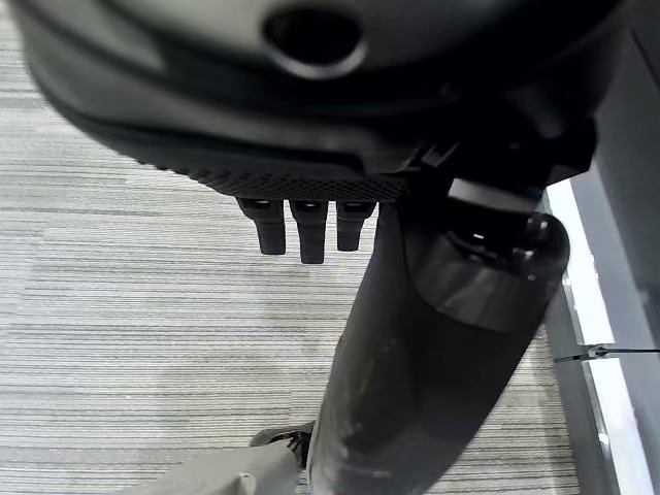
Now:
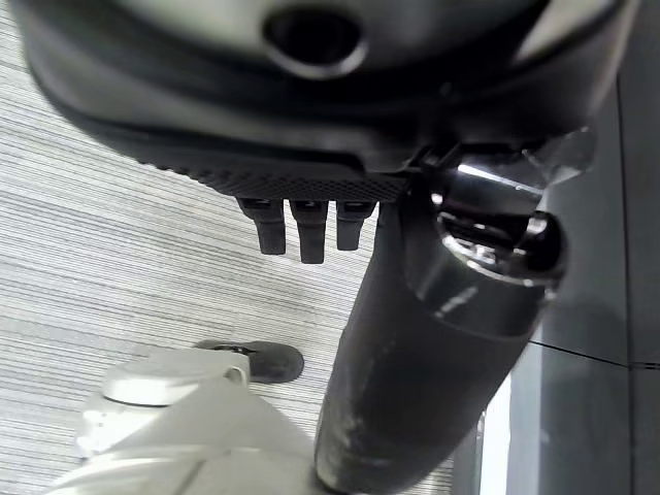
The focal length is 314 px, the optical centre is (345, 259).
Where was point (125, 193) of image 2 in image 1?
[165, 294]
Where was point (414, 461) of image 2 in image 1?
on the gripper
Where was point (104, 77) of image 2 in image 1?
on the gripper
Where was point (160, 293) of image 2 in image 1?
[213, 387]
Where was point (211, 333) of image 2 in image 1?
[271, 419]
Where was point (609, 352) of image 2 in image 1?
out of view
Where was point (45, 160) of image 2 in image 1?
[92, 283]
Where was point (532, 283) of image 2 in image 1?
on the gripper
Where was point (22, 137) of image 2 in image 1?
[68, 268]
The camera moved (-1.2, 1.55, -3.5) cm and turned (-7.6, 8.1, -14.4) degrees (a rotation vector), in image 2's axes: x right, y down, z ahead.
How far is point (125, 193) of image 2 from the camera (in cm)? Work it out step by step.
Same point in image 1: (165, 294)
Lens distortion: small
Corrected for the turn = (165, 294) rotated by (7.6, -8.1, 14.4) degrees = (102, 197)
Parallax in x = 102 - 125 = -23 px
Pixels from centre = 102 - 345 = -243 px
Depth = (focal length * move right - pixels from centre * move ahead) / parallax = (314 * (-1.2) - (-243) * (-3.5)) / (-23) = (-376.8 - 850.5) / (-23) = -1227.3 / (-23) = 53.4 cm
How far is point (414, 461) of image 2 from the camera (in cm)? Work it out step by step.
Same point in image 1: it moves with the camera, so can't triangulate
Estimated depth: about 10.0 cm
